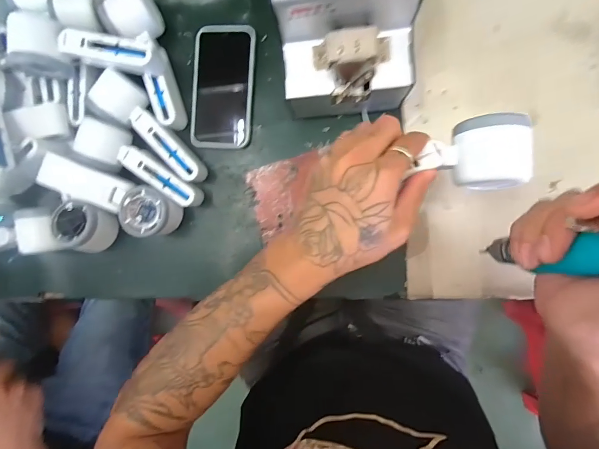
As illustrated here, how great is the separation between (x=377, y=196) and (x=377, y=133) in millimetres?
53

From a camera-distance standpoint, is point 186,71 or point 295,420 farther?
point 186,71

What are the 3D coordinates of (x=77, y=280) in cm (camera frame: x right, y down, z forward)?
(-29.9, 7.6, 44.3)

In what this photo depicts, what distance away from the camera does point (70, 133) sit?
1.333 ft

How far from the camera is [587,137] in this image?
397 mm

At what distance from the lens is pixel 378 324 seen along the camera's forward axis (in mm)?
541

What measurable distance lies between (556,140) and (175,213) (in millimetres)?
453

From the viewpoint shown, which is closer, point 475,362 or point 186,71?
point 186,71

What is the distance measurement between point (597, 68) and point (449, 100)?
0.511ft

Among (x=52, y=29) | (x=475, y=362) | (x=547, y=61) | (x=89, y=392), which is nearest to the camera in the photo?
(x=52, y=29)

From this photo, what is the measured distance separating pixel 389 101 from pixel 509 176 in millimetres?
166

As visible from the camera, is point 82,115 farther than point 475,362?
No

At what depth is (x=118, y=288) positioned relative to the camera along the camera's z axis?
1.500 feet

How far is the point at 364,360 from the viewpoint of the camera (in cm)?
46.5

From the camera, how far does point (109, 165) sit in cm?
39.3

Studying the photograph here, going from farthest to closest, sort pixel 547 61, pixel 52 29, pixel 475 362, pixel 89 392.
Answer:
pixel 475 362
pixel 89 392
pixel 547 61
pixel 52 29

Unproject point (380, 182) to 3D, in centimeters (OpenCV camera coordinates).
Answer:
(5.7, -3.0, 24.3)

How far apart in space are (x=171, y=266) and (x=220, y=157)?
0.165 m

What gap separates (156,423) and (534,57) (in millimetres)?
547

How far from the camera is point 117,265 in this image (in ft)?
1.473

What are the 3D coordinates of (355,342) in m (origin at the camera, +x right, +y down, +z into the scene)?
(0.083, 0.176, 0.512)

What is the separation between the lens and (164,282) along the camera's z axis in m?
0.463

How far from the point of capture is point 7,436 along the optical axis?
0.380 metres
